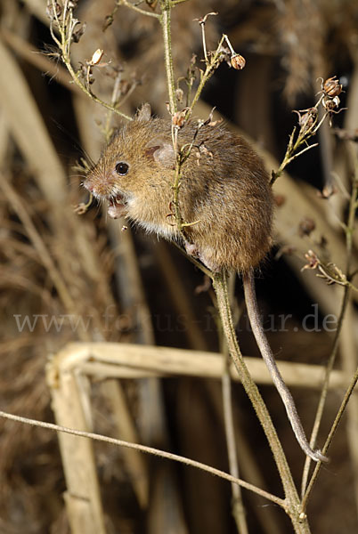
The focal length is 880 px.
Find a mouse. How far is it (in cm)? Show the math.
Location: (204, 206)
Edge pixels: (137, 112), (324, 459)
Size in pixels = sqrt((324 - 137)^2 + (459 - 112)^2) = 394 px
True size: about 10.2 cm
Distance from the camera = focal length * true size / size in pixels = 880 * 10.2 / 394 = 22.8 cm
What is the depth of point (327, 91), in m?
0.197
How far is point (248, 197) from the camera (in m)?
0.223
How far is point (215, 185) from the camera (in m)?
0.223
